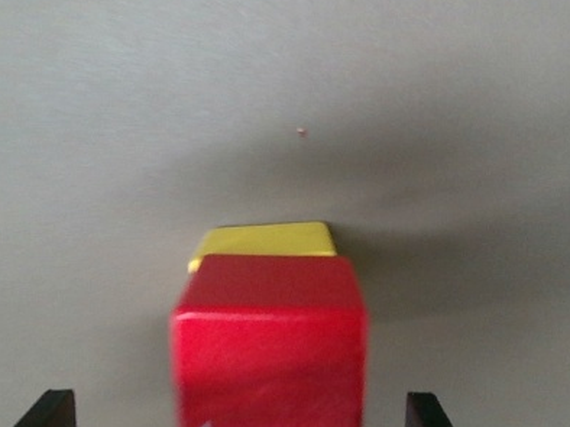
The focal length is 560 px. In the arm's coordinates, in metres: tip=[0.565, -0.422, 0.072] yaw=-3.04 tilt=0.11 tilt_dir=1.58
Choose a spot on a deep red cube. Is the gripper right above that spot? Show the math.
Deep red cube: pixel (271, 382)
Going straight down, the gripper lands at: (242, 405)
Offset right in the picture: about 0.009 m
Offset up in the picture: about 0.015 m
Picture right, in the arm's axes = (cos(yaw), sin(yaw)) = (cos(-3.04), sin(-3.04)) = (-0.995, -0.101)
Picture up, in the arm's axes = (-sin(yaw), cos(yaw)) = (0.101, -0.995)
Move = offset right * picture right + offset up * picture up = 0.009 * (-0.995, -0.101) + 0.015 * (0.101, -0.995) = (-0.007, -0.016) m
Target = tip + move = (0.565, -0.422) + (-0.007, -0.016) = (0.558, -0.438) m
Length of the move = sqrt((-0.007)^2 + (-0.016)^2) = 0.017 m
Lined up (within 0.02 m)? 0.017 < 0.02, so yes
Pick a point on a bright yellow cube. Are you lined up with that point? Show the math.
Bright yellow cube: pixel (266, 238)
Going straight down, the gripper lands at: (242, 405)
Offset right in the picture: about 0.005 m
Offset up in the picture: about 0.031 m
Picture right, in the arm's axes = (cos(yaw), sin(yaw)) = (cos(-3.04), sin(-3.04)) = (-0.995, -0.101)
Picture up, in the arm's axes = (-sin(yaw), cos(yaw)) = (0.101, -0.995)
Move = offset right * picture right + offset up * picture up = 0.005 * (-0.995, -0.101) + 0.031 * (0.101, -0.995) = (-0.002, -0.031) m
Target = tip + move = (0.565, -0.422) + (-0.002, -0.031) = (0.563, -0.453) m
Length of the move = sqrt((-0.002)^2 + (-0.031)^2) = 0.031 m
Lined up (within 0.02 m)? 0.031 >= 0.02, so no
